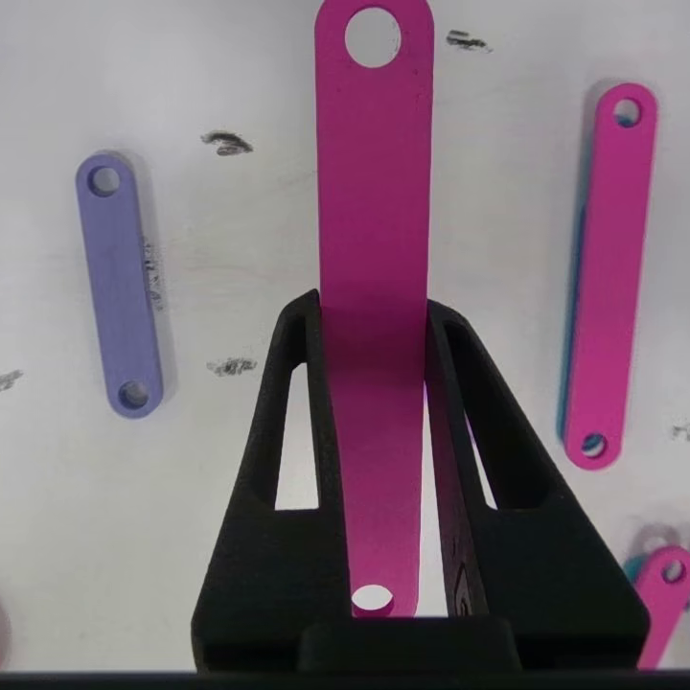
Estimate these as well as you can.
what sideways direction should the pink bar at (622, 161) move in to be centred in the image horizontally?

Left

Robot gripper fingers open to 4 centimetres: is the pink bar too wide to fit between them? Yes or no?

No

